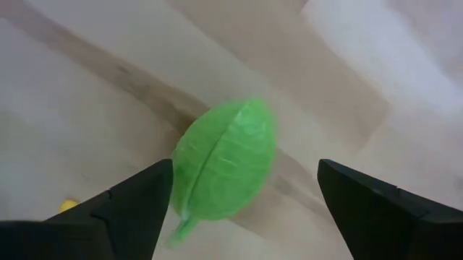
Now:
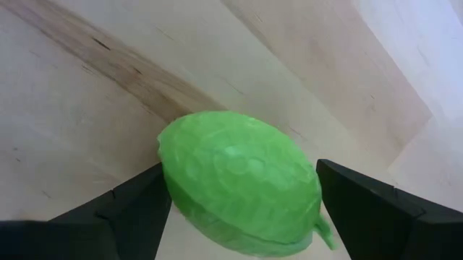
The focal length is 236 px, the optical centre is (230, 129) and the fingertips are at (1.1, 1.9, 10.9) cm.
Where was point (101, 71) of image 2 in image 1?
[123, 88]
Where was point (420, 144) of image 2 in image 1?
[385, 132]
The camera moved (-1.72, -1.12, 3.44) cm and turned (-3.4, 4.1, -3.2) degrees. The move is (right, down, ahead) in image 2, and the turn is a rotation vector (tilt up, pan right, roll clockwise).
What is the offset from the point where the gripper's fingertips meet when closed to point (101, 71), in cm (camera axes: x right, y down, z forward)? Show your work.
Match in image 1: (123, 88)
Lens distortion: small
With the camera's turn undone = (123, 88) rotated by (3.4, -4.1, 3.2) degrees = (103, 65)
Disparity in y = 65 - 71 = -6 px, too small to triangulate
Estimated depth ≈ 9.3 cm
Right of the camera = (x - centre x) × depth / focal length = (101 - 230) × 9.3 / 236 = -5.1 cm
Down from the camera = (y - centre y) × depth / focal length = (71 - 129) × 9.3 / 236 = -2.3 cm
Offset = (right, down, depth) - fingertips = (-5.1, -2.3, 9.3) - (1.1, 1.9, 10.9) = (-6.2, -4.2, -1.6) cm
Is that point where the fingertips would close? no
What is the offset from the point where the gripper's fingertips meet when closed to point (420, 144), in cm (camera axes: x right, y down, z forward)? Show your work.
Match in image 1: (385, 132)
Lens distortion: small
With the camera's turn undone = (385, 132) rotated by (3.4, -4.1, 3.2) degrees = (362, 126)
Disparity in x = 362 - 420 = -58 px
Pixels from centre = 362 - 230 = 132 px
Depth = (focal length × move right - pixels from centre × move ahead) / disparity = (236 × (-1.72) - 132 × 3.44) / (-58) = (-405.92 - 454.08) / (-58) = -860 / (-58) = 14.8 cm
Right of the camera ≈ 12.1 cm
Down from the camera ≈ 1.0 cm
Offset = (right, down, depth) - fingertips = (12.1, 1.0, 14.8) - (1.1, 1.9, 10.9) = (11.0, -0.9, 3.9) cm
Is that point where the fingertips would close? no
